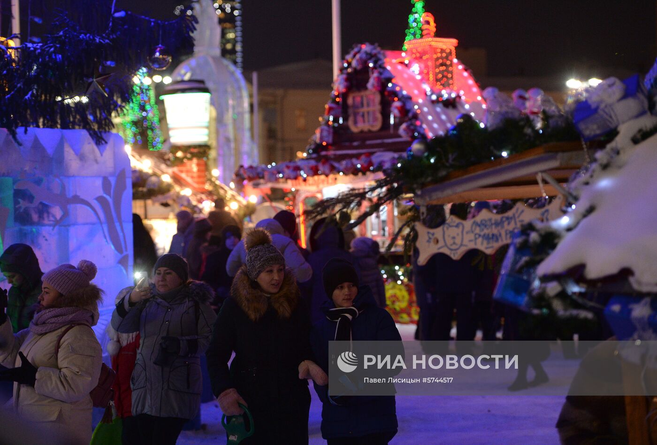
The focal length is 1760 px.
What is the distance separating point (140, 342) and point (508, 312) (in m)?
7.86

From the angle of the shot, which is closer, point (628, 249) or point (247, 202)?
point (628, 249)

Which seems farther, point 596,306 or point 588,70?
point 588,70

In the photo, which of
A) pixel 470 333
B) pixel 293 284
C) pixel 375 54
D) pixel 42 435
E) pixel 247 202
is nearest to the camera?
pixel 42 435

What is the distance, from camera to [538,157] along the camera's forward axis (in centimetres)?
1084

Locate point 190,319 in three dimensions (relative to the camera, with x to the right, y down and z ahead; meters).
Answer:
(-0.87, 0.61, 11.06)

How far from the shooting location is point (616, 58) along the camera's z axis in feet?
32.3

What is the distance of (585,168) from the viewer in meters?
8.78

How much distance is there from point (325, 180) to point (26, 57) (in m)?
19.9

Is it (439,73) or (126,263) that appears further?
(439,73)

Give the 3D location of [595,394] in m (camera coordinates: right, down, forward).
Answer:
(1.16, 0.75, 7.65)

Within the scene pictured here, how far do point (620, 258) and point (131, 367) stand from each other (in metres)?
5.84

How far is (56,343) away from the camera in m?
9.37

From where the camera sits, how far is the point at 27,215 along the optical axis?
15.2 m

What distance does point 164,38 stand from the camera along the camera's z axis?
1553 centimetres

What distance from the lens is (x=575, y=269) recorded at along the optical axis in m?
6.82

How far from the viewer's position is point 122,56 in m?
15.5

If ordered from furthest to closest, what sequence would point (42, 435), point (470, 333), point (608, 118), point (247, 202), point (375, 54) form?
1. point (247, 202)
2. point (375, 54)
3. point (470, 333)
4. point (608, 118)
5. point (42, 435)

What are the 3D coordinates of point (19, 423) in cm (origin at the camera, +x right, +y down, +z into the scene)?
(-66, 43, 378)

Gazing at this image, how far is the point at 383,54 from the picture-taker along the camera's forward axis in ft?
111

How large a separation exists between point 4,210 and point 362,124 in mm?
19956

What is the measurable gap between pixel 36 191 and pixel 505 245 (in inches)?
192

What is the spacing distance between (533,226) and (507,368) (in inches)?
483
